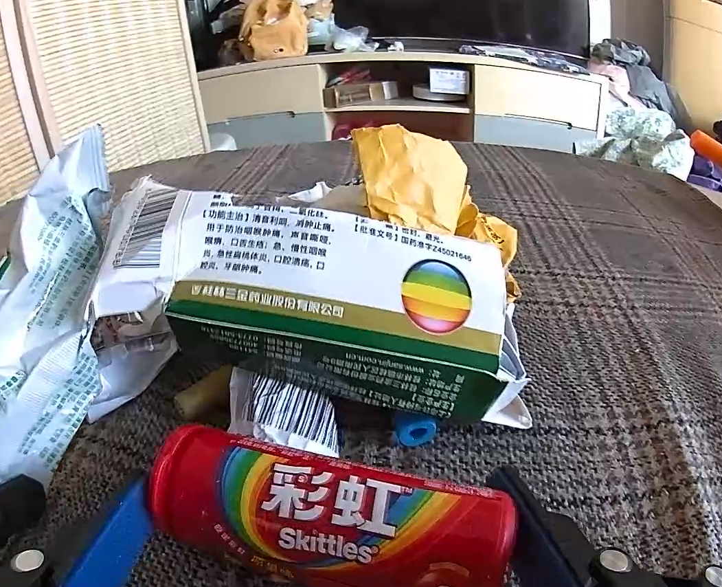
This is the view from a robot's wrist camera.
What's the distance to the torn cardboard box near (x=339, y=298) from the camera position? Measure in centimetres. Answer in JSON.
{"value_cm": 10.7}
The surface at (x=547, y=116) vs the surface at (x=367, y=423): is the first one nearer the camera? Answer in JSON.
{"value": false}
What's the depth to the surface at (x=281, y=226)? Measure in centimetres. Answer in JSON.
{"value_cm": 11.0}
Is the surface at (x=457, y=500) more distant from the camera than 10 cm? Answer in JSON.
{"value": false}
Distance of the surface at (x=339, y=95) from the lens? Measure in centimetres. Answer in JSON.
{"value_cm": 135.8}
How far into the scene is the surface at (x=437, y=518), counting from the camera? Measure in centimetres. Answer in JSON.
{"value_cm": 8.0}
